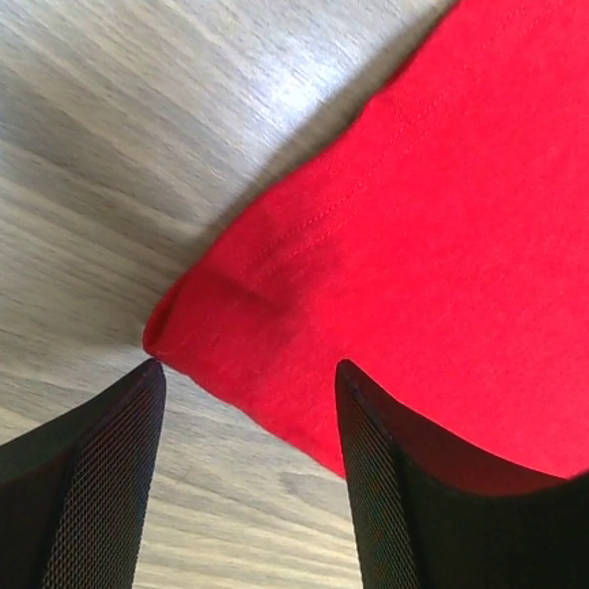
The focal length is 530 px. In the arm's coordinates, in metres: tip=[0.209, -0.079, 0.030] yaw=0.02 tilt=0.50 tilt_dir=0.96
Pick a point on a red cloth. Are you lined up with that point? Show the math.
Red cloth: at (490, 245)
Where the gripper would land: (229, 341)
Error right in the picture ≈ 0.089 m
Error up in the picture ≈ 0.021 m
Picture right, in the arm's axes = (cos(yaw), sin(yaw)) = (cos(0.02), sin(0.02)) = (1.000, 0.020)
Picture up, in the arm's axes = (-sin(yaw), cos(yaw)) = (-0.020, 1.000)
Move = error right × picture right + error up × picture up = 0.089 × (1.000, 0.020) + 0.021 × (-0.020, 1.000) = (0.089, 0.023) m
Target = tip + move = (0.209, -0.079) + (0.089, 0.023) = (0.298, -0.056) m
Distance to move = √(0.089² + 0.023²) = 0.092 m
Lined up (within 0.02 m)? 0.092 ≥ 0.02, so no
